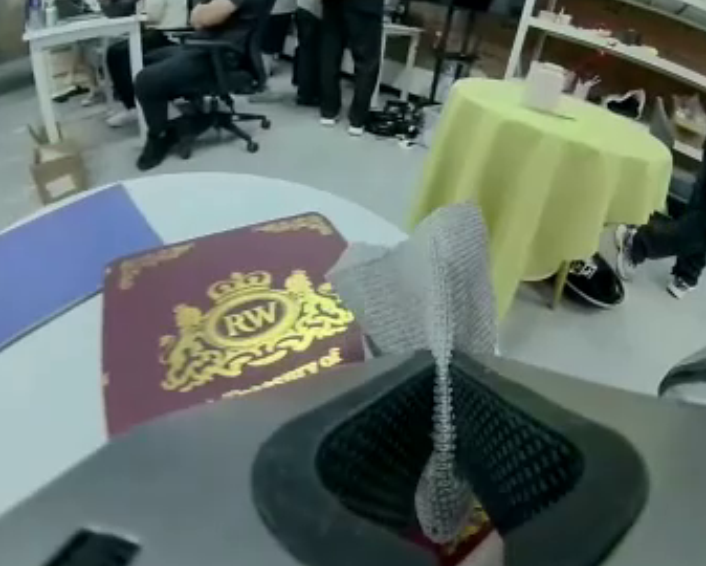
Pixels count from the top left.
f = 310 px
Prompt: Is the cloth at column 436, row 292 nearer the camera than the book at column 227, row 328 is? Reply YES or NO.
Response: YES.

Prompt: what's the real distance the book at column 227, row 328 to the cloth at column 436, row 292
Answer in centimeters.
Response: 11.4 centimeters.

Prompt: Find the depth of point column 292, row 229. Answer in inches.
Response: 9.2 inches.

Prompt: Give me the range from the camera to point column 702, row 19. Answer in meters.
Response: 0.699 meters.

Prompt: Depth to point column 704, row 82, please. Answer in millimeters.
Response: 807 millimeters.

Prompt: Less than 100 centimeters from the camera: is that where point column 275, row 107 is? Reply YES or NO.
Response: NO.

